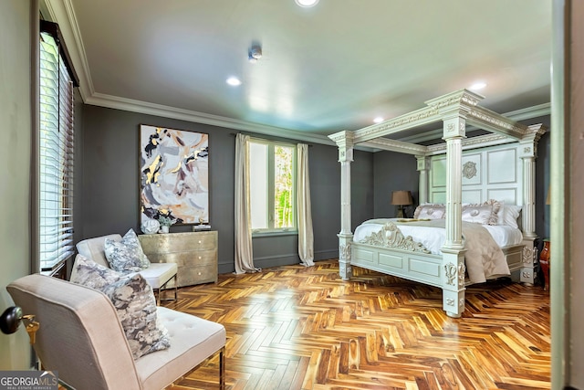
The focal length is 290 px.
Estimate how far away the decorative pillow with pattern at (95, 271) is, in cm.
142.3
